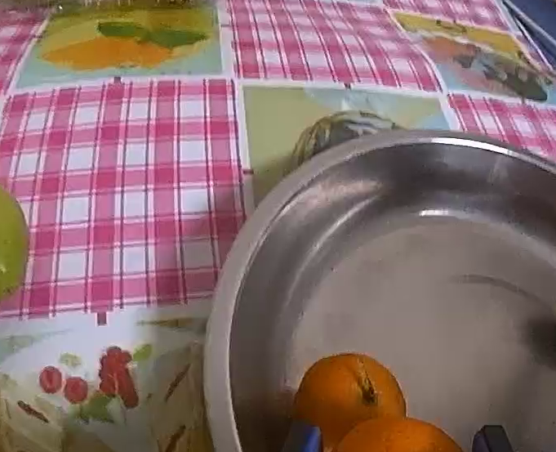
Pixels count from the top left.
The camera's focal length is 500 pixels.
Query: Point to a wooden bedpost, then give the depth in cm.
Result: I don't see a wooden bedpost.
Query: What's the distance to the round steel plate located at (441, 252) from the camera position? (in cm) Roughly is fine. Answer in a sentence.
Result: The round steel plate located at (441, 252) is at a depth of 22 cm.
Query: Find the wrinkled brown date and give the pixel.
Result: I can't answer that: there isn't a wrinkled brown date in the photo.
